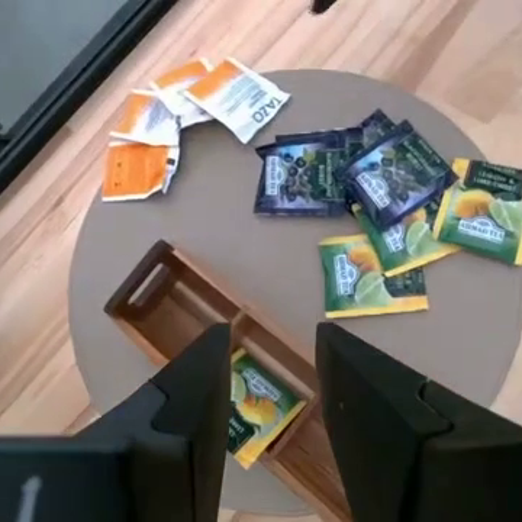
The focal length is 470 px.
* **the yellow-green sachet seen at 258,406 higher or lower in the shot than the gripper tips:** lower
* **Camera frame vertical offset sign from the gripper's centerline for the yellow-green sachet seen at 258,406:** down
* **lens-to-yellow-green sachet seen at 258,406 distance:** 32.6 cm
